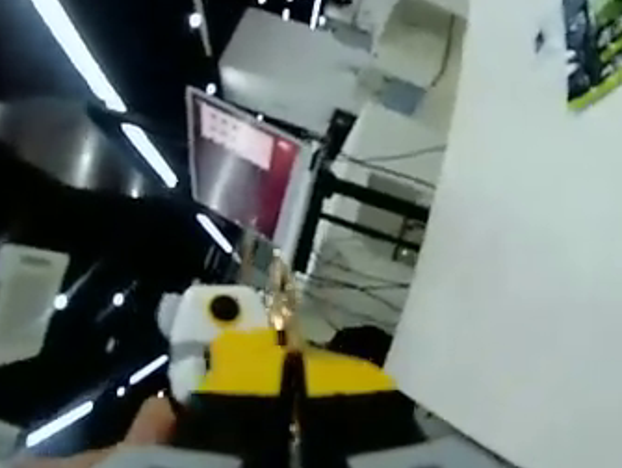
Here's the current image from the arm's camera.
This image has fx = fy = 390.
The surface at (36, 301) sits 2.4 m from the camera.
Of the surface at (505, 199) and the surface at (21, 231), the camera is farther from the surface at (21, 231).
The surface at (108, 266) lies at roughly 3.8 m from the camera.
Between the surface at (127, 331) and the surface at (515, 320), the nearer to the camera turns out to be the surface at (515, 320).
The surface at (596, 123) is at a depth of 0.2 m.
